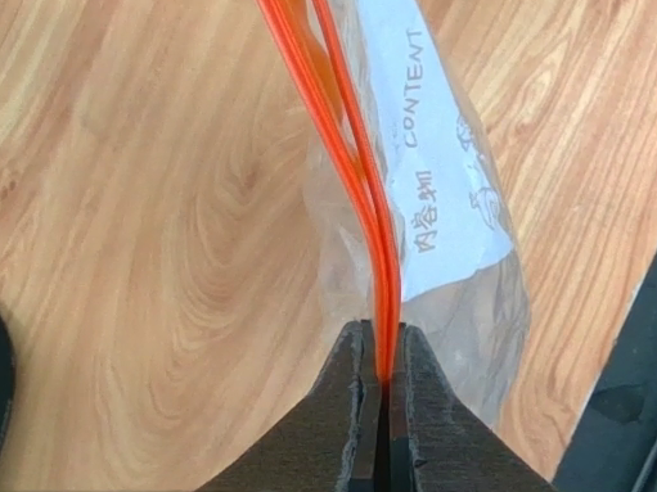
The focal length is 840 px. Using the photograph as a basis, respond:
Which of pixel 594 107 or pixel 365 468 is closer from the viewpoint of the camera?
pixel 365 468

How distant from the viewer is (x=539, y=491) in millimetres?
77

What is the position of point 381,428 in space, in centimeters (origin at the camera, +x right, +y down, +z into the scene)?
(0.6, 2.2, 9.9)

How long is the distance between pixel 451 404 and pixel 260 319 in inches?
10.50

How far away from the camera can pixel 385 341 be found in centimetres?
12.8

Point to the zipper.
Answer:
(279, 22)

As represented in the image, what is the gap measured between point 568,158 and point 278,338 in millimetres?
147

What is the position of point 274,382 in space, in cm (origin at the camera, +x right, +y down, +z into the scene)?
(-2.3, 5.9, 36.5)

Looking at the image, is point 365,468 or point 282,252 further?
point 282,252

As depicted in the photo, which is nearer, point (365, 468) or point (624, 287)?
point (365, 468)

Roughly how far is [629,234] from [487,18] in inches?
4.37

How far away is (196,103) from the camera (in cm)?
37.1

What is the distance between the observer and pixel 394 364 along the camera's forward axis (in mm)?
120

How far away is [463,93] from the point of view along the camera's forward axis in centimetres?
35.4

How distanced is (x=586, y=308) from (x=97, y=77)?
0.236 m

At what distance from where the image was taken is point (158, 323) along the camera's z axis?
371 millimetres

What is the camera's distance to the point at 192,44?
14.61 inches

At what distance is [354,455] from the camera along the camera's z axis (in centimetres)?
8.8
